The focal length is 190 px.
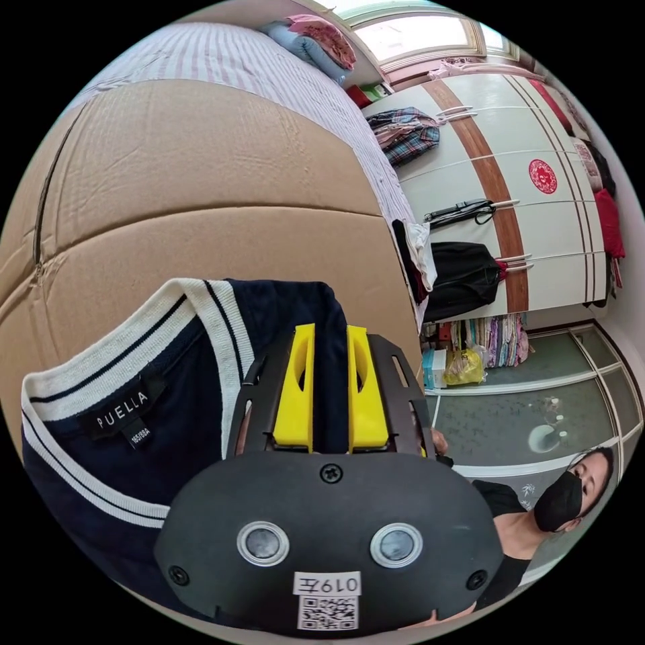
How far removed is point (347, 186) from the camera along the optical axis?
0.443 metres

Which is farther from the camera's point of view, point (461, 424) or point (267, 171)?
point (461, 424)

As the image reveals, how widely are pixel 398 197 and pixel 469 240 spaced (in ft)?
4.315

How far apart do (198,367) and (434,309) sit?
93.12 inches

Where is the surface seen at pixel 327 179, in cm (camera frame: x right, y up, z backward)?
(0.2, 34.4, -36.5)

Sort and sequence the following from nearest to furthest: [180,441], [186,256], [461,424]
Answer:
[180,441] → [186,256] → [461,424]

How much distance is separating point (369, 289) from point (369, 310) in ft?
0.186

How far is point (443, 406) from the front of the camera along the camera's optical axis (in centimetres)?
211.3

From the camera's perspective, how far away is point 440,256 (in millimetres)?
1800

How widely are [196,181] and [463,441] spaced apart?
2.607 m

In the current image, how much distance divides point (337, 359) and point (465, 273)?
7.149 ft

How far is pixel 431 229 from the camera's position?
182.8 cm

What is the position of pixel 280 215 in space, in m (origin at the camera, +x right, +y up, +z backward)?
(-0.069, 0.167, -0.251)

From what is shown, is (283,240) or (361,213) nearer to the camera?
(283,240)

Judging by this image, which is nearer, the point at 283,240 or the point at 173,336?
the point at 173,336

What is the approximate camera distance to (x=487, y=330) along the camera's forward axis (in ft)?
6.625

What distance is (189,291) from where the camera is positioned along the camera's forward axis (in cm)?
13.6

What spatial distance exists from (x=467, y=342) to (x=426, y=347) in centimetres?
66.2

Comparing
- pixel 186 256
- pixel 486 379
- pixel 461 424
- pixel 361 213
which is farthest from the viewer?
pixel 486 379

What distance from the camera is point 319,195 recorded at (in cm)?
33.3

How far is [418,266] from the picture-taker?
773 mm

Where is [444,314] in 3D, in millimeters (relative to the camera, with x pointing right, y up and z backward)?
(1409, 138, -1999)

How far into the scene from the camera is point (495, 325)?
6.348 feet
